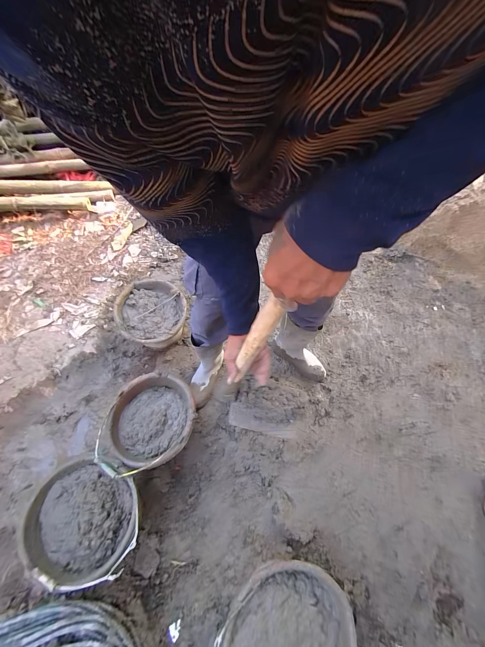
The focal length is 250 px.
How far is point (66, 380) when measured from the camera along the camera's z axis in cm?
104.5

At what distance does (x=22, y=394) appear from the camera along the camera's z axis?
3.286 ft

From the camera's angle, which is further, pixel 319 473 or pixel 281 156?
pixel 319 473

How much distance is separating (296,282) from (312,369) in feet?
2.825

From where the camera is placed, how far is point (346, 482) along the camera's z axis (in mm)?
873

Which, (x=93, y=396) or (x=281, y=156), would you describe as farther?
(x=93, y=396)

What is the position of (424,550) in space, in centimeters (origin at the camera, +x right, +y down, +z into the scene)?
(57.4, 71.4, 78.6)

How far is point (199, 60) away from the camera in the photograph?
0.518 feet

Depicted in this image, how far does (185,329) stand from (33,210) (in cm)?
120.5

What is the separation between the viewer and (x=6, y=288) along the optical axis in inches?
47.89

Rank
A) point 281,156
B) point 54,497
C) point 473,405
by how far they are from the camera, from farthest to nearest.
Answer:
point 473,405 → point 54,497 → point 281,156

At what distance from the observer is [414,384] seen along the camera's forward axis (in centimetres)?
105.6

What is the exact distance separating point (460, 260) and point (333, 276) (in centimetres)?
159.0

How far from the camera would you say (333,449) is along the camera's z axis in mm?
920

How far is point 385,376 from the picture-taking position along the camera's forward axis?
1091 mm

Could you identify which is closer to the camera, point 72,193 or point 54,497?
point 54,497

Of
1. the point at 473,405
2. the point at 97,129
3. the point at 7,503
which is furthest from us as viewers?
the point at 473,405

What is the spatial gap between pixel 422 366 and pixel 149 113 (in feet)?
4.317

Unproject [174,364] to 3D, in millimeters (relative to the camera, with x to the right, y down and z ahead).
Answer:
(-300, 180, 1104)

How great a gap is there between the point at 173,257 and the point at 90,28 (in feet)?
4.290

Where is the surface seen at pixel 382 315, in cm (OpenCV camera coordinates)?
(71.4, -4.1, 127.5)

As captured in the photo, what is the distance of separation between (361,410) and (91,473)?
0.980m

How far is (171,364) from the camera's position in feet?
3.604
